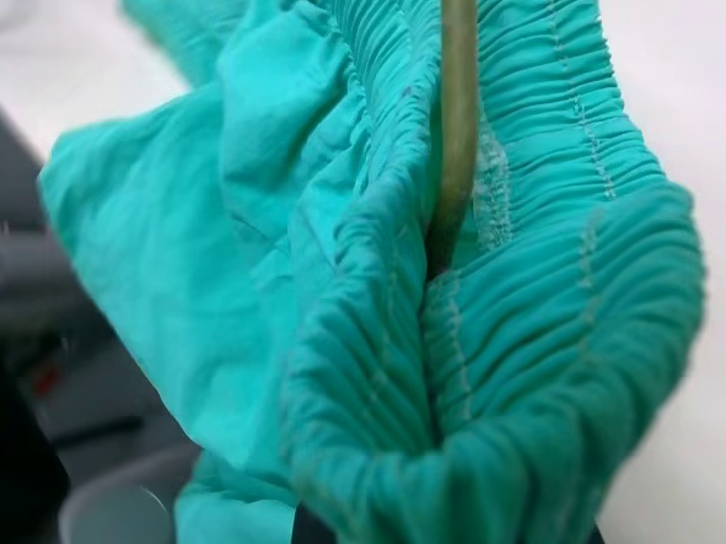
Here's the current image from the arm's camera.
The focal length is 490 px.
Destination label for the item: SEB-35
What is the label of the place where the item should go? The item should go to SEB-35.
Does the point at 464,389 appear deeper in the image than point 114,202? no
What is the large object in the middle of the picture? It is a piece of gathered, teal fabric with stitched seams.
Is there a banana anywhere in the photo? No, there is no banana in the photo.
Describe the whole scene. A gathered, teal piece of fabric with visible stitching fills most of the close-up view, with a thin brownish-green rod or cord-like object against it. The background is blurred, with a pale surface on the right and dark and grey shapes on the left.
